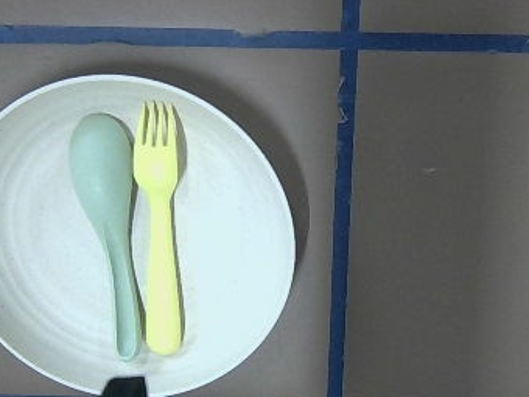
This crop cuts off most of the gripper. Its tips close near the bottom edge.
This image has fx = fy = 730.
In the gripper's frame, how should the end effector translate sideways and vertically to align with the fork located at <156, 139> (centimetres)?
left by 10.6 centimetres and up by 2.8 centimetres
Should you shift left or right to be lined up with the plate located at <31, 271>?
left
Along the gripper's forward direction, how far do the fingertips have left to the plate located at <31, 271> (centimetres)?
approx. 28.2 centimetres
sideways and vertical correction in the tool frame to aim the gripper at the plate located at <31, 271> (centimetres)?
left by 19.2 centimetres and down by 5.6 centimetres
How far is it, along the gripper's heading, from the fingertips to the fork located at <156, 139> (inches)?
approx. 10.3 inches
